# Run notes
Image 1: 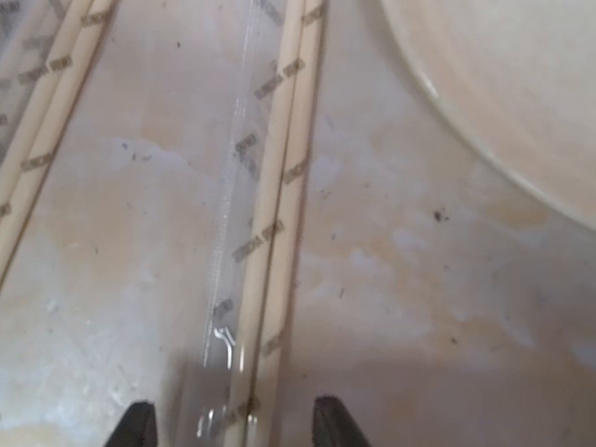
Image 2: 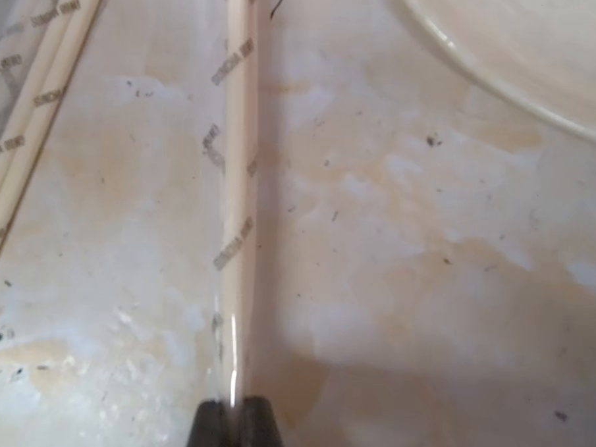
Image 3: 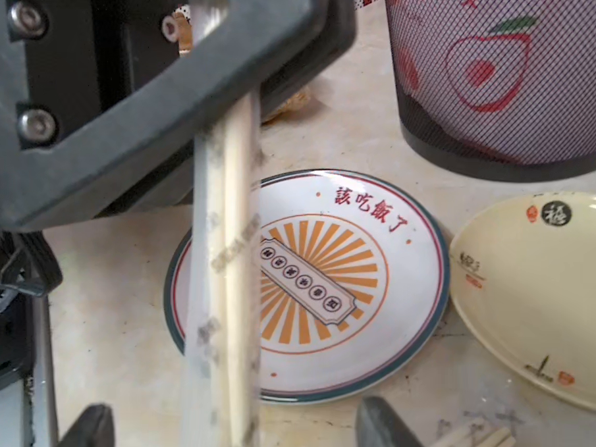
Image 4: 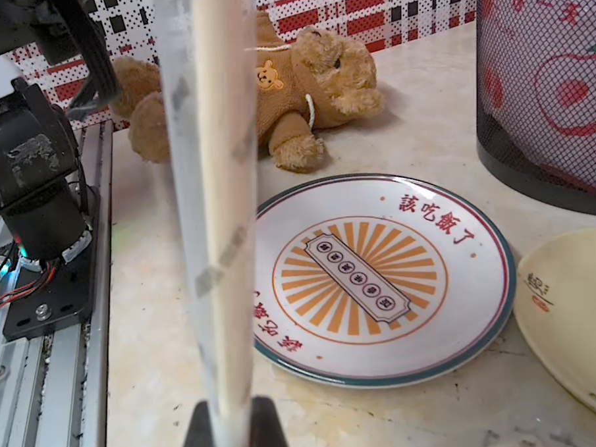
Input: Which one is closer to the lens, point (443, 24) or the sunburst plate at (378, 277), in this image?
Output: The sunburst plate at (378, 277).
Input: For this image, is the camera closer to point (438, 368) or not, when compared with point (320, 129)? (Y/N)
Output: Y.
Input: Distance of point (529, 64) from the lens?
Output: 34.3 cm.
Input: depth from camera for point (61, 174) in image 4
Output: 35.2 cm.
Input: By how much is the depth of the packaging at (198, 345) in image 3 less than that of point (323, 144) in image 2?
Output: 3.1 cm.
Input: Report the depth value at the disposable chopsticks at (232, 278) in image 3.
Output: 8.4 cm.
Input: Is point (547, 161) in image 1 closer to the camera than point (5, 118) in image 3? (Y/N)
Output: N.
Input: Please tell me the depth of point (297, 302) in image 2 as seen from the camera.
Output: 11.5 cm.
